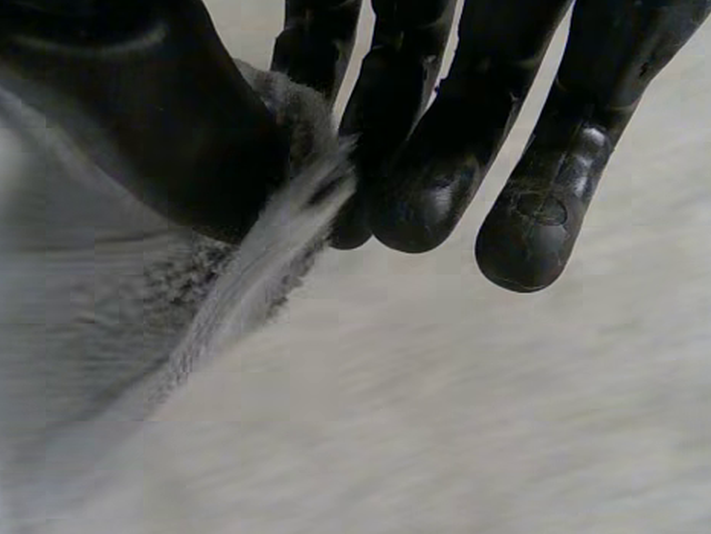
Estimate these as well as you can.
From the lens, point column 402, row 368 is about 55.2cm away.
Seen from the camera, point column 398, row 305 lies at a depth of 56.2cm.
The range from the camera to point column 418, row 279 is 56.6cm.
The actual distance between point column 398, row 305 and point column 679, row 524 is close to 31.9cm.
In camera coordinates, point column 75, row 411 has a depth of 53.6cm.
